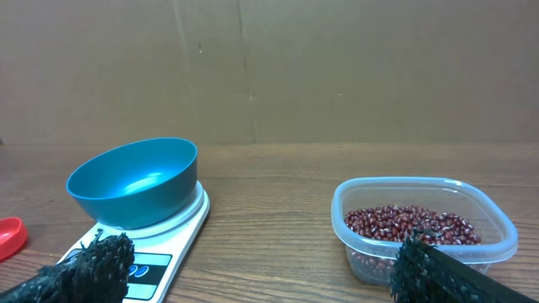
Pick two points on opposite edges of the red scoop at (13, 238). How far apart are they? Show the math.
Actual size ~ 5.1 cm
Endpoints: (13, 217), (13, 252)
Size in pixels = 252 - 217 = 35 px
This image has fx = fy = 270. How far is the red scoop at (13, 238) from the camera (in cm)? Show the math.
Distance = focal length * actual size / size in pixels = 270 * 5.1 / 35 = 39.3 cm
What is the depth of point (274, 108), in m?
0.60
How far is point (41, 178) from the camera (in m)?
0.60
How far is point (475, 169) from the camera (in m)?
0.46
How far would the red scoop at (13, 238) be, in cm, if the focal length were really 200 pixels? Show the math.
Distance = focal length * actual size / size in pixels = 200 * 5.1 / 35 = 29.1 cm
